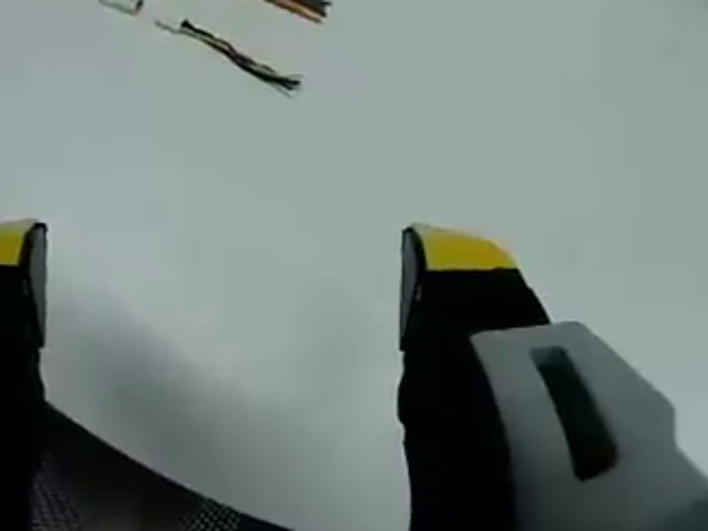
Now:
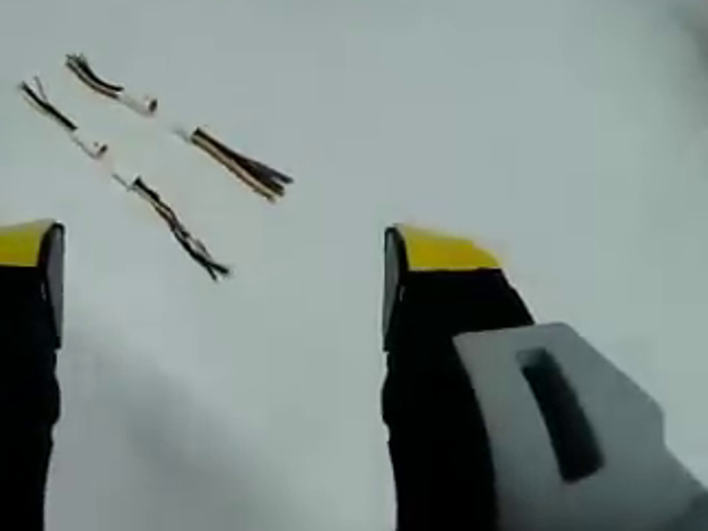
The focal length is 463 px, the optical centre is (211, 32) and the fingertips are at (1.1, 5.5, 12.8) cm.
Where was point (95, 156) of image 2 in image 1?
[131, 11]
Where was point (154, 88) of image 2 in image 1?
out of view
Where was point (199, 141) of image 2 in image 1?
out of view
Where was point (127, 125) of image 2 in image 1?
out of view
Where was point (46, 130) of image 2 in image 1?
out of view
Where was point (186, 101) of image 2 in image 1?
out of view
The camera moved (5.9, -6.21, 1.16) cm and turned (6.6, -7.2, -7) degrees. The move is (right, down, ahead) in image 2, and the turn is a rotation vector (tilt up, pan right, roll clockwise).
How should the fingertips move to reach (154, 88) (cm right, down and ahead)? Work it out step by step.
Match in image 1: out of view, so can't triangulate
Depth ≈ 32.5 cm
Right of the camera = (x - centre x) · depth / focal length = (154 - 211) · 32.5 / 463 = -4.0 cm
Down from the camera = (y - centre y) · depth / focal length = (88 - 32) · 32.5 / 463 = 3.9 cm
From the fingertips = (right, down, depth) - fingertips = (-4.0, 3.9, 32.5) - (1.1, 5.5, 12.8) = (-5.1, -1.6, 19.7) cm
Would the fingertips close on that exact spot? no
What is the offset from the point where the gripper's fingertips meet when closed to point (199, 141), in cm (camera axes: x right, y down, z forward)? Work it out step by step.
Match in image 1: out of view, so can't triangulate
Depth ≈ 28.4 cm
Right of the camera ≈ -0.7 cm
Down from the camera ≈ 6.9 cm
From the fingertips = (right, down, depth) - fingertips = (-0.7, 6.9, 28.4) - (1.1, 5.5, 12.8) = (-1.8, 1.4, 15.6) cm
Would the fingertips close on that exact spot? no
